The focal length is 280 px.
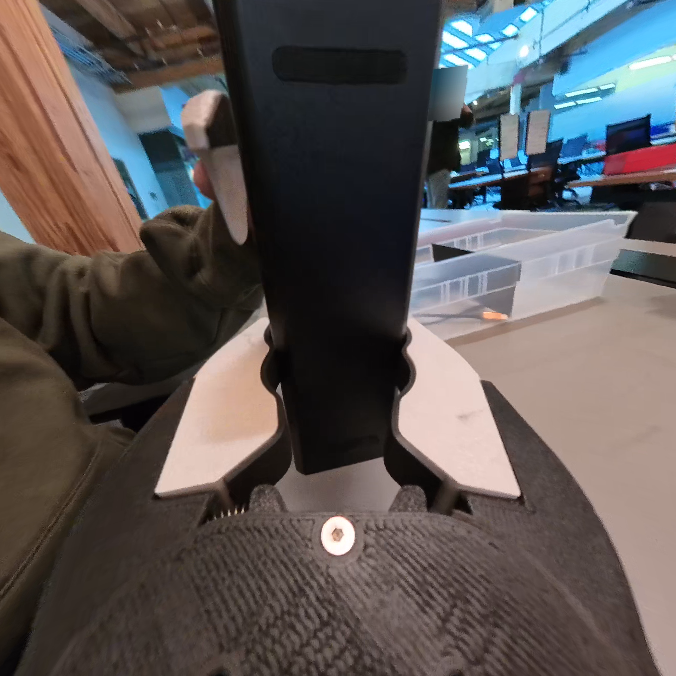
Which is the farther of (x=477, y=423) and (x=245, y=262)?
(x=245, y=262)

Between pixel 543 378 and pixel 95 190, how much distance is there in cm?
93.8

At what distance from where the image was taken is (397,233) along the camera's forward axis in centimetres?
8.3

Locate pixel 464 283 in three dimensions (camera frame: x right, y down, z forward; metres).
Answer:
(0.142, -0.061, 0.318)

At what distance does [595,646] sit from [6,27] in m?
1.03

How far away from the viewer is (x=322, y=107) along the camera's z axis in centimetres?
6.4

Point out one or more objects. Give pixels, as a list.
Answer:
- orange-tipped cable (494, 315)

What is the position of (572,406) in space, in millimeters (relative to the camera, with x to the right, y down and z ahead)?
(187, 54, 226)

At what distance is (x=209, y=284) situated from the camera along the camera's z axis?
0.847 ft

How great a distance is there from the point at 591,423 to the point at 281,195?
26.2 centimetres

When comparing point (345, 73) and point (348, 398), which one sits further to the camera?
point (348, 398)

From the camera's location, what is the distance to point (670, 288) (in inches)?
14.16

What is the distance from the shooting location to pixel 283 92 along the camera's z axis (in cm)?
6.2

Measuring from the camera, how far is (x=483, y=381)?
0.09 meters

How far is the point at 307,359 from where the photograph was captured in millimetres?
99

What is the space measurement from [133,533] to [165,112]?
6.07m

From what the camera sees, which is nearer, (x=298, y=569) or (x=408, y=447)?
(x=298, y=569)

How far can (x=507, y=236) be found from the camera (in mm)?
508
